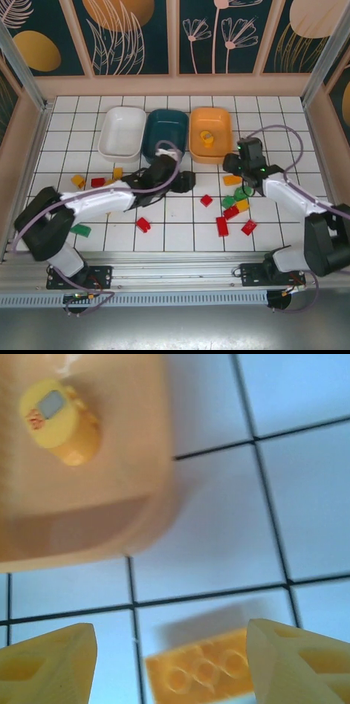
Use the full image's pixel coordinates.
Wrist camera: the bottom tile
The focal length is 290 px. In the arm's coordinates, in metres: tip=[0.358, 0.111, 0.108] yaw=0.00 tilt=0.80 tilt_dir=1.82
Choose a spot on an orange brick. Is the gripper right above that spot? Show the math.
Orange brick: at (199, 675)
Going straight down, the gripper lands at: (207, 630)
Gap right in the picture ~ -0.003 m
Gap up in the picture ~ -0.023 m
Picture right, in the arm's axes = (cos(yaw), sin(yaw)) = (cos(0.00), sin(0.00)) = (1.000, 0.000)
Picture up, in the arm's axes = (-sin(yaw), cos(yaw)) = (0.000, 1.000)
Move = gap right * picture right + gap up * picture up = -0.003 * (1.000, 0.000) + (-0.023) * (0.000, 1.000) = (-0.003, -0.023) m
Target = tip + move = (0.358, 0.111) + (-0.003, -0.023) = (0.355, 0.088) m
Length of the move = sqrt((-0.003)**2 + (-0.023)**2) = 0.023 m
Lined up (within 0.02 m)? 0.023 >= 0.02, so no
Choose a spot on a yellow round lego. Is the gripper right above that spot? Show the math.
Yellow round lego: at (59, 419)
Going straight down, the gripper lands at: (207, 630)
Gap right in the picture ~ -0.090 m
Gap up in the picture ~ 0.141 m
Picture right, in the arm's axes = (cos(yaw), sin(yaw)) = (cos(0.00), sin(0.00)) = (1.000, 0.000)
Picture up, in the arm's axes = (-sin(yaw), cos(yaw)) = (0.000, 1.000)
Move = gap right * picture right + gap up * picture up = -0.090 * (1.000, 0.000) + 0.141 * (0.000, 1.000) = (-0.090, 0.141) m
Target = tip + move = (0.358, 0.111) + (-0.090, 0.141) = (0.268, 0.252) m
Length of the move = sqrt((-0.090)**2 + 0.141**2) = 0.167 m
Lined up (within 0.02 m)? 0.167 >= 0.02, so no
